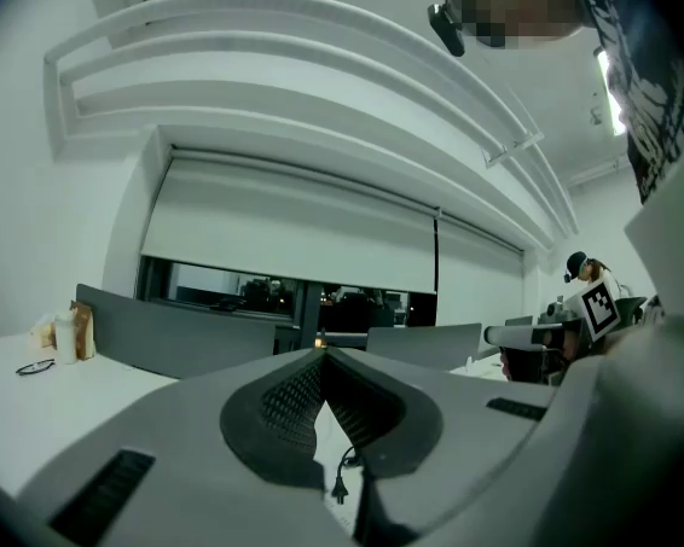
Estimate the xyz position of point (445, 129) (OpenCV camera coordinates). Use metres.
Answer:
(0.667, -0.875, 0.872)

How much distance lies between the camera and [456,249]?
1298mm

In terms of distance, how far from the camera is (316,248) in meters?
0.904

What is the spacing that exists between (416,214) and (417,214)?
1.2 cm

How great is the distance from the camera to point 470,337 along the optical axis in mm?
897

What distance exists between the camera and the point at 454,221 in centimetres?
128.1

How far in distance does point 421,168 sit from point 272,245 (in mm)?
955

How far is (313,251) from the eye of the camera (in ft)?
2.947

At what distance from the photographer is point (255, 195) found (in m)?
0.807

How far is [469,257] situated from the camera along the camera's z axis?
4.447 feet

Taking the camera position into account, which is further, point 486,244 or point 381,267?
point 486,244

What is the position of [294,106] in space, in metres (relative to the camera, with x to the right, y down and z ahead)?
(-0.215, -0.811, 0.664)

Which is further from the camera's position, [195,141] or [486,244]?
[486,244]

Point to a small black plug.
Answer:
(338, 487)

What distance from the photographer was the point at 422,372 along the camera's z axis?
0.075m

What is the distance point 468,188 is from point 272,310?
1.592 metres

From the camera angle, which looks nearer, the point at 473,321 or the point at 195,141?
the point at 195,141

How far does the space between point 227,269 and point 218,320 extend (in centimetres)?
35.5
